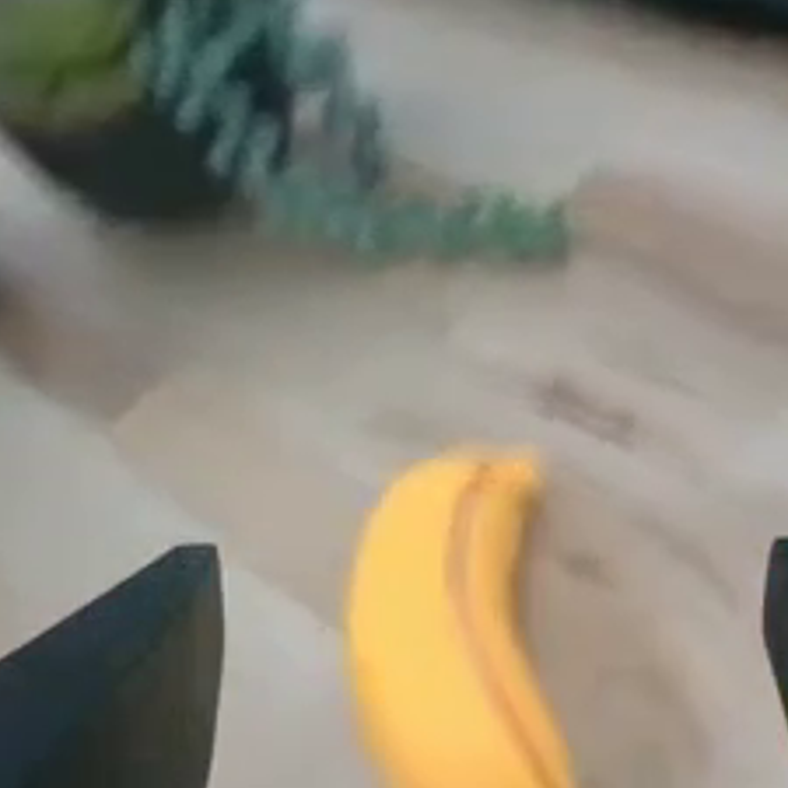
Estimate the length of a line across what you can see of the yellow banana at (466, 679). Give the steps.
True size ≈ 3.4 cm
Edges: (356, 695), (533, 670)
Size in pixels = √((533 − 356)² + (695 − 670)²) = 179 px
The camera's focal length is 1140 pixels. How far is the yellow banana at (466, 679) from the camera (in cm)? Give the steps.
Distance = focal length × true size ÷ size in pixels = 1140 × 3.4 ÷ 179 = 21.7 cm
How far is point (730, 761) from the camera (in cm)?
21.8
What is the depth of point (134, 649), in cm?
8.1
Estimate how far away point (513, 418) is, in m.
0.29
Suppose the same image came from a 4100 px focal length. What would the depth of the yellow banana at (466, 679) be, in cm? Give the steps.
Distance = focal length × true size ÷ size in pixels = 4100 × 3.4 ÷ 179 = 77.9 cm
